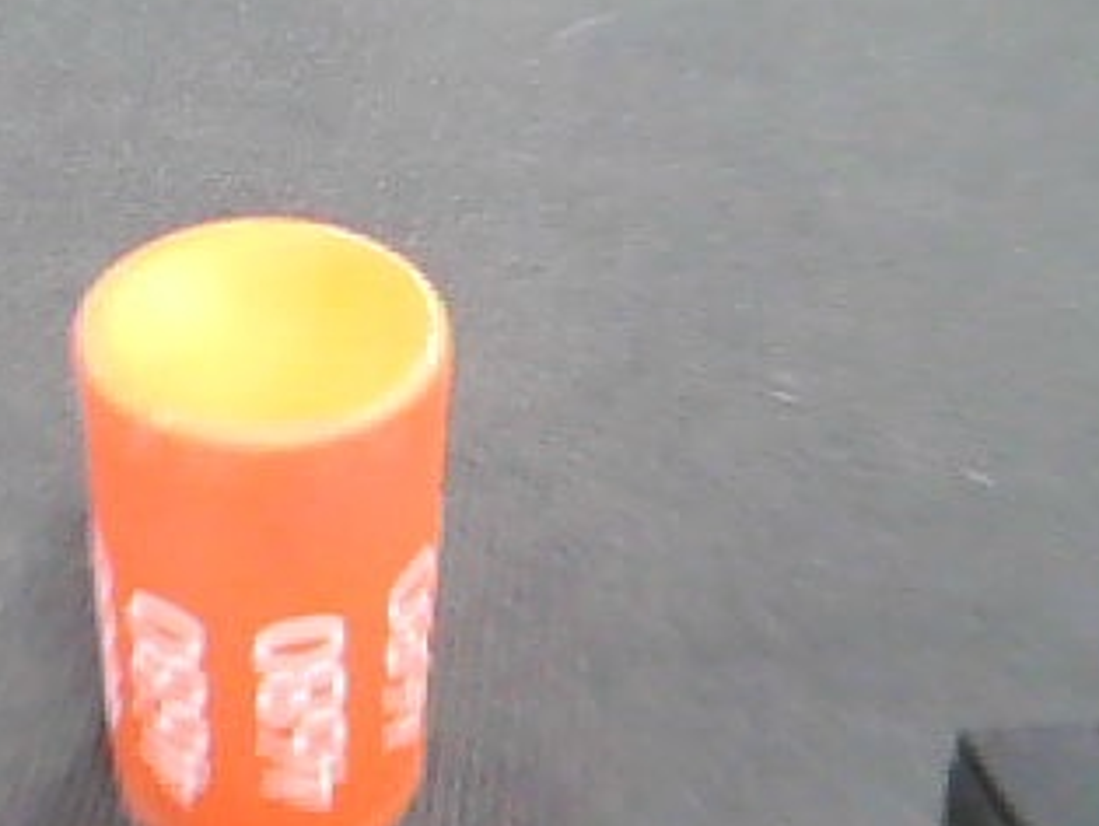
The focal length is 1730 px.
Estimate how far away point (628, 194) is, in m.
0.365
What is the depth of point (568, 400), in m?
0.311
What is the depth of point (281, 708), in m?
0.206
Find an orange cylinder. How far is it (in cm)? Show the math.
Pixel: (267, 358)
Edge pixels: (92, 549), (435, 549)
Span in the image = 435 - 92 = 343 px
True span ≈ 4.1 cm
Depth = focal length × true span / span in the image = 1730 × 4.1 / 343 = 20.7 cm
